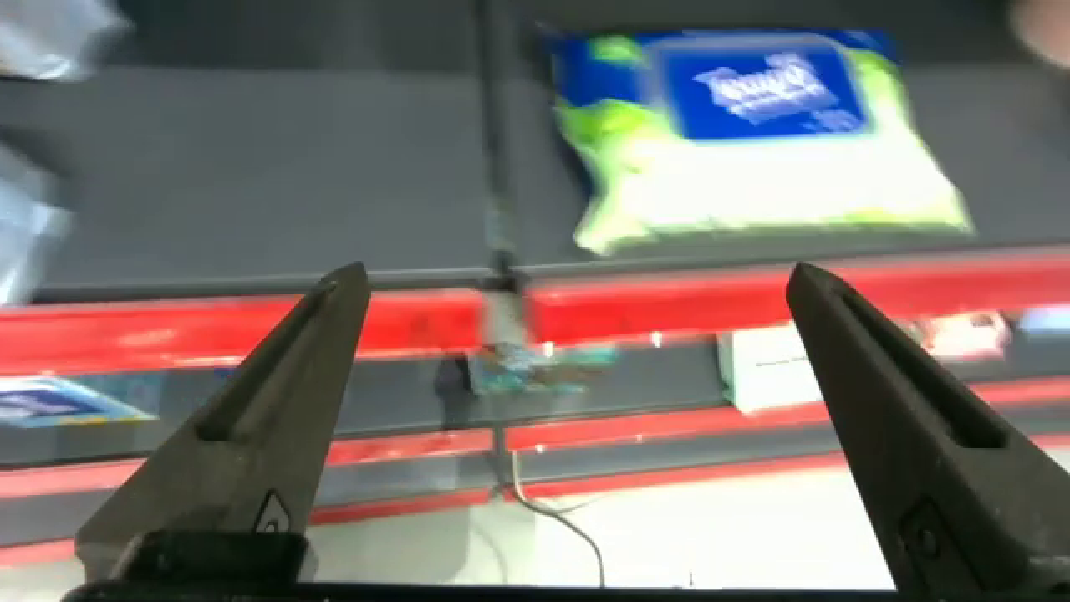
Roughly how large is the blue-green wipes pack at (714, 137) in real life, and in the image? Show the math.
True size ≈ 17.4 cm
Endpoints: (574, 147), (911, 125)
Size in the image = sqrt((911 - 574)^2 + (147 - 125)^2) = 338 px
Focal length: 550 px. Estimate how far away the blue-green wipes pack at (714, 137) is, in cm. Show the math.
Distance from the camera = focal length * true size / size in the image = 550 * 17.4 / 338 = 28.3 cm
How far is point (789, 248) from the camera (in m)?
0.289
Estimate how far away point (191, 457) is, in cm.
7.2
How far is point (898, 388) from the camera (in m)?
0.084
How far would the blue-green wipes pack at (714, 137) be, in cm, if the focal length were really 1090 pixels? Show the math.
Distance from the camera = focal length * true size / size in the image = 1090 * 17.4 / 338 = 56.1 cm
